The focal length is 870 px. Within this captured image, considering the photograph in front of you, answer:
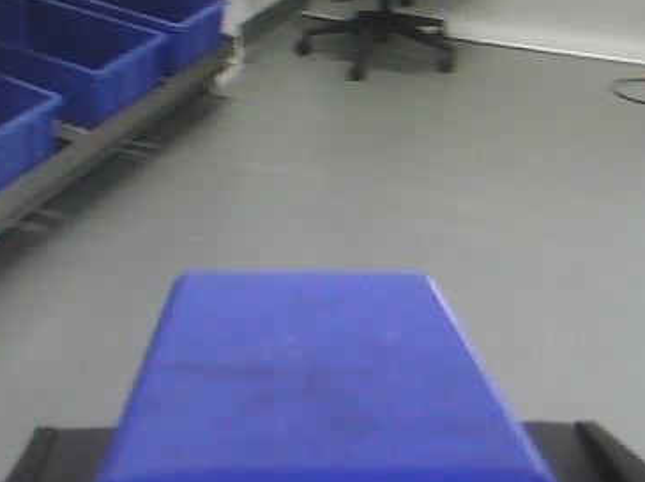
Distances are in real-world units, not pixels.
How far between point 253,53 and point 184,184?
3.746ft

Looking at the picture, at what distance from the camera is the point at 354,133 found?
2.727m

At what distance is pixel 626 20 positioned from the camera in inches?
128.44

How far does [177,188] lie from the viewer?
2381 millimetres

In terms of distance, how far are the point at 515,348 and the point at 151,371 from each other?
5.742ft

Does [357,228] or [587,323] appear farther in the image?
[357,228]

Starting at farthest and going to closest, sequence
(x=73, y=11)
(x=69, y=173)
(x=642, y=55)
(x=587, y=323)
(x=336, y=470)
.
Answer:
(x=642, y=55) → (x=73, y=11) → (x=69, y=173) → (x=587, y=323) → (x=336, y=470)

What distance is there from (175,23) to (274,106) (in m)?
0.571

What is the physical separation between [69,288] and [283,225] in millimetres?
559

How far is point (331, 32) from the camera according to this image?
346.7 centimetres

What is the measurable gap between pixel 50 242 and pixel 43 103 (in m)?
0.376

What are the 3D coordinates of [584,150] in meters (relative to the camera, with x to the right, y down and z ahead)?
(0.781, -0.270, 2.629)

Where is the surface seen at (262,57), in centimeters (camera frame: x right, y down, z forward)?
(-23.1, -70.4, 334.2)

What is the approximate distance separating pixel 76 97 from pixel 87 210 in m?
0.302

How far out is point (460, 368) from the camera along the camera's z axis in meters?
0.096

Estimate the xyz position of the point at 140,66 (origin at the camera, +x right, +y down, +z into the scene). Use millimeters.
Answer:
(-470, -452, 2254)

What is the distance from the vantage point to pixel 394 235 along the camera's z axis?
7.155ft

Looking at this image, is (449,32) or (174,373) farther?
(449,32)

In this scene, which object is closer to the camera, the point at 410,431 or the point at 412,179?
the point at 410,431

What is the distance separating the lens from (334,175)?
2.468 metres

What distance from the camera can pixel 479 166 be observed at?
252.8 centimetres

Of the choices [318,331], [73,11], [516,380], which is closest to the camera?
[318,331]

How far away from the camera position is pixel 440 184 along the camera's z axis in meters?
2.435
